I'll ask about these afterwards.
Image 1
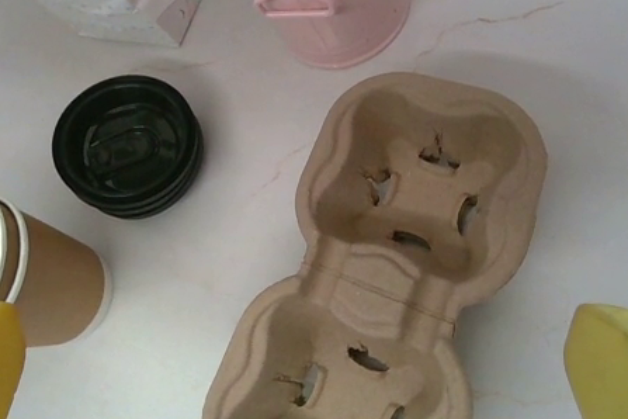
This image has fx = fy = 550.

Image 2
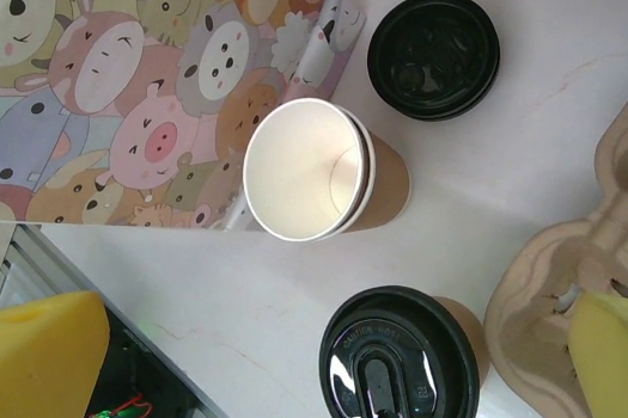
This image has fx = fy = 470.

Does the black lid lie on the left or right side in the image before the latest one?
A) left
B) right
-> A)
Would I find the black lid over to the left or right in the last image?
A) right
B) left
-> A)
